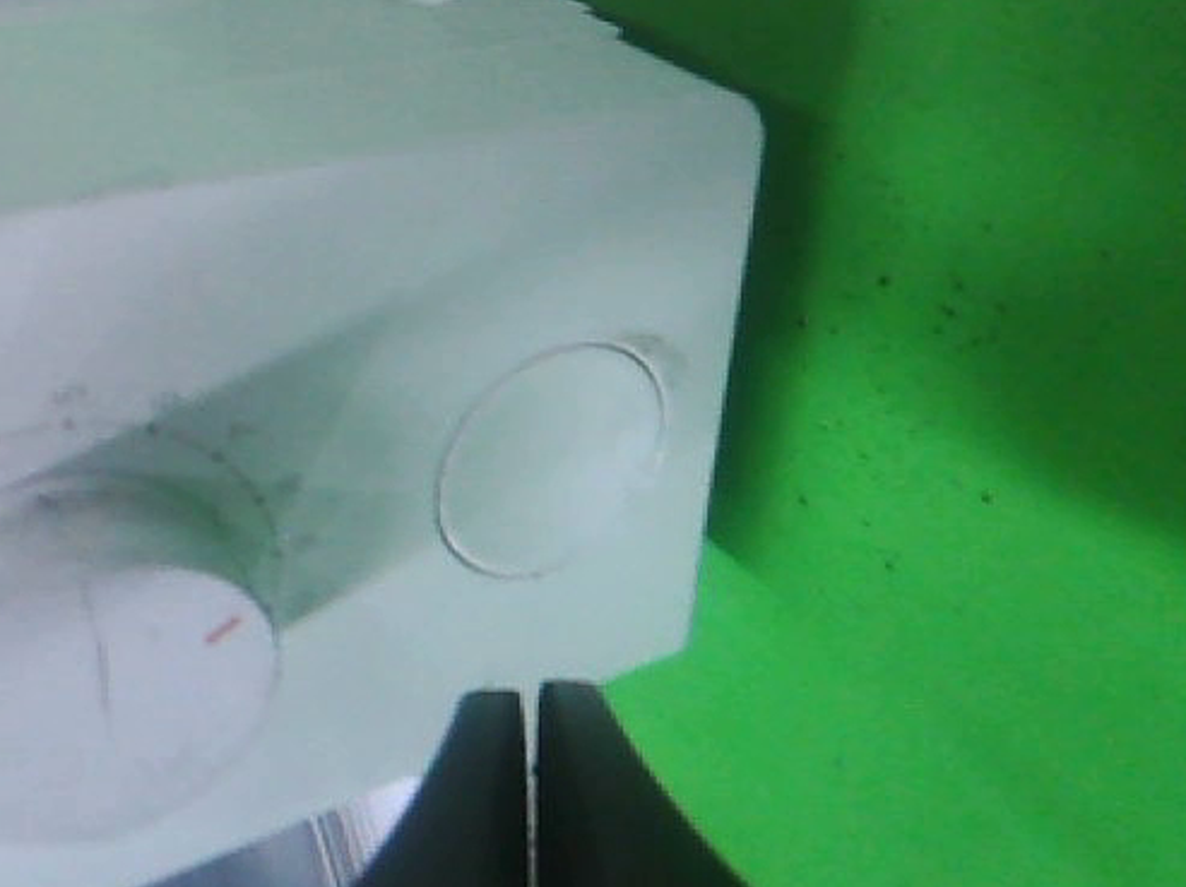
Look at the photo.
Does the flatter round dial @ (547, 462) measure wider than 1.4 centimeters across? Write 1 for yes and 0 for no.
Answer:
1
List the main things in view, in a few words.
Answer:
White panel, knob, round outline, green surface, gripper jaws
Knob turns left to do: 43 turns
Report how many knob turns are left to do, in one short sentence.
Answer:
There are 43 turns left to do.
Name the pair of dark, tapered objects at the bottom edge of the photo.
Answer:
Gripper jaws
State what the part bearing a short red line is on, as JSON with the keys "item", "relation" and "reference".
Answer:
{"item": "white knob", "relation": "on", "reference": "white panel"}
